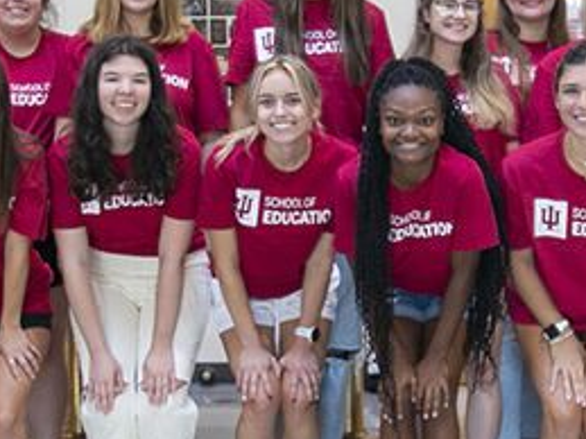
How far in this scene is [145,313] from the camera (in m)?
4.25

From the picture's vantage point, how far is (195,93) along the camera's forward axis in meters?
4.83

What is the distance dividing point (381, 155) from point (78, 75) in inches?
48.6

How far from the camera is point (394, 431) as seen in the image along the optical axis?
3870 mm

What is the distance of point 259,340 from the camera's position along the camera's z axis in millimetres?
4144

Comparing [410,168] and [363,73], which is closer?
[410,168]

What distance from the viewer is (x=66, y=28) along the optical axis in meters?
6.62

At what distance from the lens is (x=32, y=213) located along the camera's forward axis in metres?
4.12

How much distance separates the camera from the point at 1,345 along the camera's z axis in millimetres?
4128

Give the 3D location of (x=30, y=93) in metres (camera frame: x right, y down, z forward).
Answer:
(-0.85, -0.41, 4.80)

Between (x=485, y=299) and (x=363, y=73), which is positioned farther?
(x=363, y=73)

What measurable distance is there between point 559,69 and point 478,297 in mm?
647

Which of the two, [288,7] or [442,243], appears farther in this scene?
[288,7]

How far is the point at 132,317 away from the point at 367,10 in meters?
1.32

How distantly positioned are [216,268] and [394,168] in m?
0.62

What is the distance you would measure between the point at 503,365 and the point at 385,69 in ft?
3.99

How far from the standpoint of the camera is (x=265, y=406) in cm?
409

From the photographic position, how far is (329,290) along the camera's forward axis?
4297 millimetres

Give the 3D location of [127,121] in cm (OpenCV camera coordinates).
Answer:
(-46, -27, 409)

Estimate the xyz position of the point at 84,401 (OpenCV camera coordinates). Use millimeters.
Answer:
(-591, 520, 4206)

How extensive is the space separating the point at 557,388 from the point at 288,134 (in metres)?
1.00
